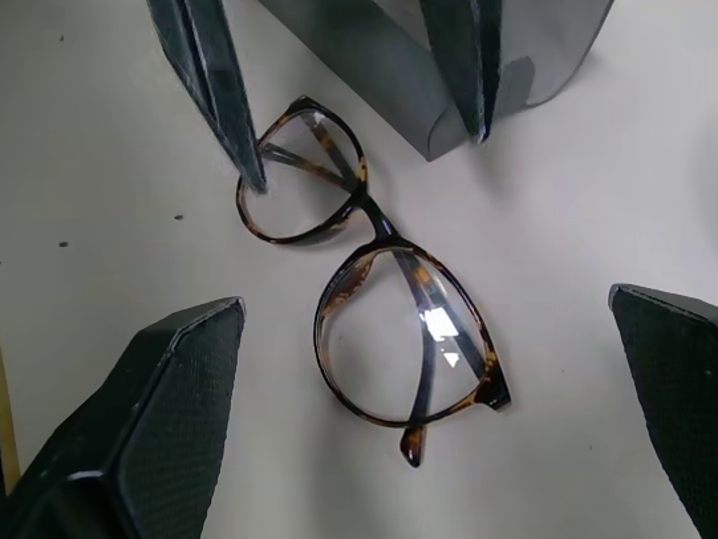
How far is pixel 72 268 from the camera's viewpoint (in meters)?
0.168

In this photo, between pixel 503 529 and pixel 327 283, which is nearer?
pixel 503 529

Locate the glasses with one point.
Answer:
(381,300)

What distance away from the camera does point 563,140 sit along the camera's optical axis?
220 millimetres

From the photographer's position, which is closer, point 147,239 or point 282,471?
point 282,471

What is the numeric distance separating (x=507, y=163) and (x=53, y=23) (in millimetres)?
206

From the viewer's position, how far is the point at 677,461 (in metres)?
0.078

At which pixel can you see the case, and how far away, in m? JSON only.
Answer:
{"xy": [412, 59], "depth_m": 0.193}

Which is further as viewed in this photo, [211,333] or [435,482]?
[435,482]

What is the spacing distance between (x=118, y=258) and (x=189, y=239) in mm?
22

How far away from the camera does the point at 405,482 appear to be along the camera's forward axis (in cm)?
13.8

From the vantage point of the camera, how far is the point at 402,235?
18.4 cm

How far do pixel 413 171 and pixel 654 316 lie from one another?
12.9cm

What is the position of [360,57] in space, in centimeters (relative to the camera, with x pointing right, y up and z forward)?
(0.1, 8.4, 21.0)

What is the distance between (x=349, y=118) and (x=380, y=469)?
0.139 m

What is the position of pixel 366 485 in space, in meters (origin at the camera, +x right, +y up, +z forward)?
(0.002, -0.057, 0.137)

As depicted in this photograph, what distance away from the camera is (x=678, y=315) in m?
0.078

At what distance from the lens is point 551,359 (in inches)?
6.34

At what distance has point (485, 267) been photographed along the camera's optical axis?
0.588 ft
